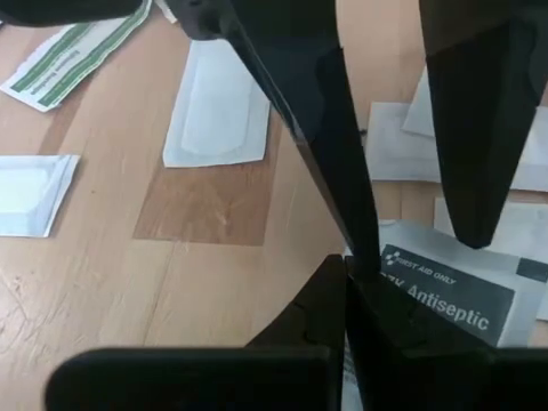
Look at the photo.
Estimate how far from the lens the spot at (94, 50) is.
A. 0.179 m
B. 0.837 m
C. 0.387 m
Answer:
A
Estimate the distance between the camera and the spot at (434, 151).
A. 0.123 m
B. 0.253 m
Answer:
A
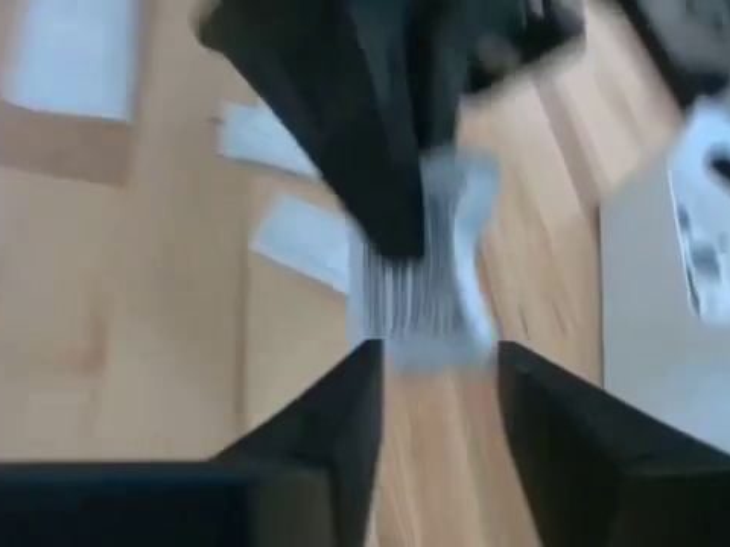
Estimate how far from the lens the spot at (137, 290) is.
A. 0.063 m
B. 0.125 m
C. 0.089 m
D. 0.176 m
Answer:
D
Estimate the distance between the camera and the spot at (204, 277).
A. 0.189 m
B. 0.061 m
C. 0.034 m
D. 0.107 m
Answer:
A
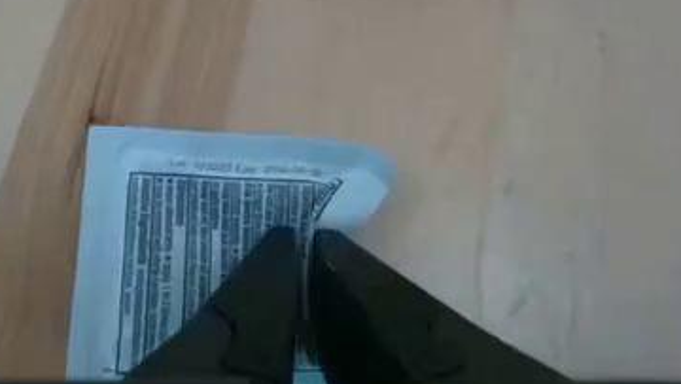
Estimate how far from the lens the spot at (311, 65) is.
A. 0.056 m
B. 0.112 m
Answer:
B
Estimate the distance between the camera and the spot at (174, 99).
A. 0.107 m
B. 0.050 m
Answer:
A
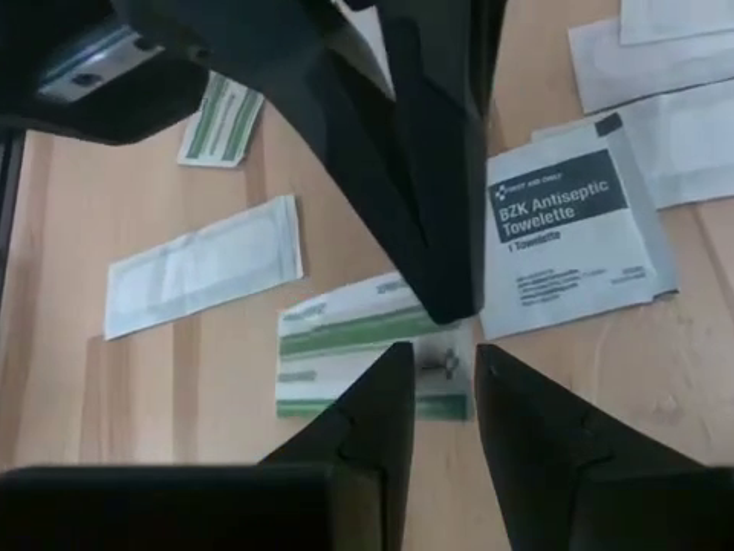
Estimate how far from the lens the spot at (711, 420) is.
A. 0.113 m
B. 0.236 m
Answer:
A
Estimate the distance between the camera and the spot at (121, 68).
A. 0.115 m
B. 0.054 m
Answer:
A
